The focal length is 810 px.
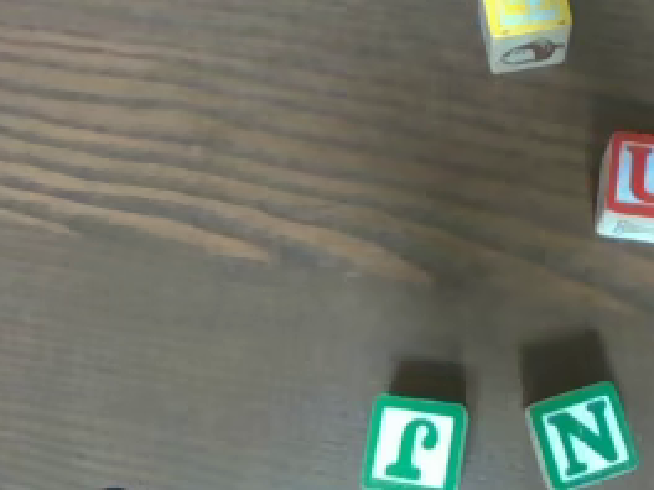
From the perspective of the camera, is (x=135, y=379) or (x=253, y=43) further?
(x=253, y=43)

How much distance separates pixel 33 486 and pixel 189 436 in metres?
0.056

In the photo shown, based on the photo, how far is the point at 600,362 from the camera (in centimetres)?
27.8

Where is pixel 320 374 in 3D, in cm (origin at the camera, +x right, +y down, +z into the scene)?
(-0.1, 4.7, 29.8)

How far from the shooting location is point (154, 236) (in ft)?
1.063

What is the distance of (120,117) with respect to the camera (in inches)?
13.37

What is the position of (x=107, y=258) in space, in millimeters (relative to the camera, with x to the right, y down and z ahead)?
(-79, 5, 325)

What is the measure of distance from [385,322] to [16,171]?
0.508 ft

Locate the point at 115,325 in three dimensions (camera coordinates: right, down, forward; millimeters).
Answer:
(-75, 30, 318)

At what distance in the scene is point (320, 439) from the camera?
0.292 m

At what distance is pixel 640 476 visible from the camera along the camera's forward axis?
0.266 metres

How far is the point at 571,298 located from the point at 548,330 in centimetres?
1.5

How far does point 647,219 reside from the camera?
25.9 cm

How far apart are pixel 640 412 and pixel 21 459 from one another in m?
0.220

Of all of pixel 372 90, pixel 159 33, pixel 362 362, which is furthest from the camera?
pixel 159 33

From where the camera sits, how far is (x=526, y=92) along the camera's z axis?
0.310 m

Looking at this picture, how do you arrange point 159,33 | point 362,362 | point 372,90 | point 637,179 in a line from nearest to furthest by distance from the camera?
point 637,179, point 362,362, point 372,90, point 159,33

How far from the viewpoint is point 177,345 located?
31.1 centimetres

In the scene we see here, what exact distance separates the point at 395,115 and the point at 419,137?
0.045 feet

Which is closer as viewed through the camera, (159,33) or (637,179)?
(637,179)

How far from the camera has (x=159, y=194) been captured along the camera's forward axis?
1.077 feet

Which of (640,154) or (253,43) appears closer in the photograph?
(640,154)

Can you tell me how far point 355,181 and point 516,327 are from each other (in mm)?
83
